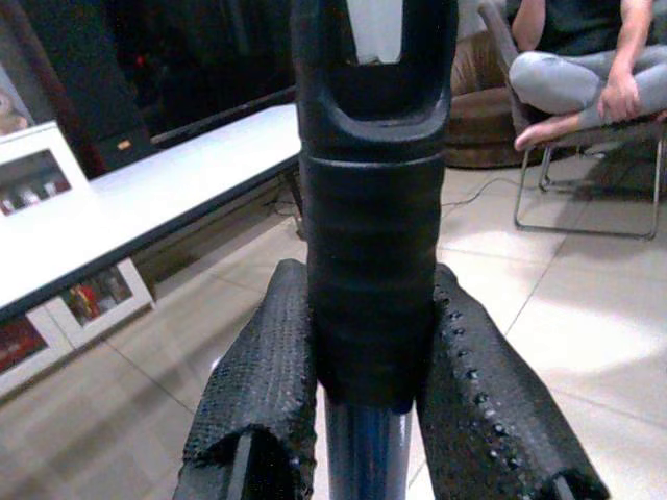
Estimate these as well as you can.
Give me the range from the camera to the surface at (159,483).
40.0 in
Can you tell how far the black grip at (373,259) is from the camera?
2.6 in
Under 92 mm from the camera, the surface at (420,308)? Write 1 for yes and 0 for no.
1
